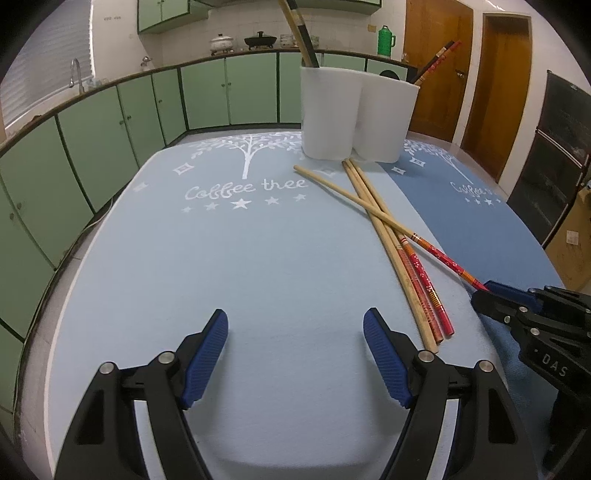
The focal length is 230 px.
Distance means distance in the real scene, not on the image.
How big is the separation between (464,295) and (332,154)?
0.222 meters

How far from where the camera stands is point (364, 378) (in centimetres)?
10.6

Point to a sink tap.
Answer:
(79,78)

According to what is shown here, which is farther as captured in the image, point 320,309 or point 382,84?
point 382,84

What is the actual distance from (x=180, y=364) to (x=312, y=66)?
273 mm

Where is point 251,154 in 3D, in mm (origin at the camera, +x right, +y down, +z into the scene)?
(-59, -129, 281)

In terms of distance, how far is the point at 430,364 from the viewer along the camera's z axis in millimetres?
65

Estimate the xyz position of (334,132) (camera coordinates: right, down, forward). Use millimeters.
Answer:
(47, -144, 245)

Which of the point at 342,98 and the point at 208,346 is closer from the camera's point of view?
the point at 208,346

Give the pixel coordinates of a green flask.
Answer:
[386, 38]

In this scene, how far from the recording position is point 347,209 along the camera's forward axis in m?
0.203

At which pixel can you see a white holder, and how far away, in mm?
(328, 114), 227 mm

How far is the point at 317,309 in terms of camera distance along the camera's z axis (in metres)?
0.136

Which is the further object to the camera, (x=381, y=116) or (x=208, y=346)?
(x=381, y=116)

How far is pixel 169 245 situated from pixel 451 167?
416 mm

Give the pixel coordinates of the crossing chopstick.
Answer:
[351,197]

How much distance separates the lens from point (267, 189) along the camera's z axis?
0.223 metres

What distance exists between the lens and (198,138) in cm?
177.6

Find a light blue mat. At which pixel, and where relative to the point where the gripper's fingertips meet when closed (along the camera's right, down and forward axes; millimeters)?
[258,258], offset (-27, -29, 32)

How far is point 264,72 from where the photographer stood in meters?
1.458

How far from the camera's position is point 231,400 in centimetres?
9.7

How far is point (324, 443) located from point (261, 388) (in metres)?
0.045
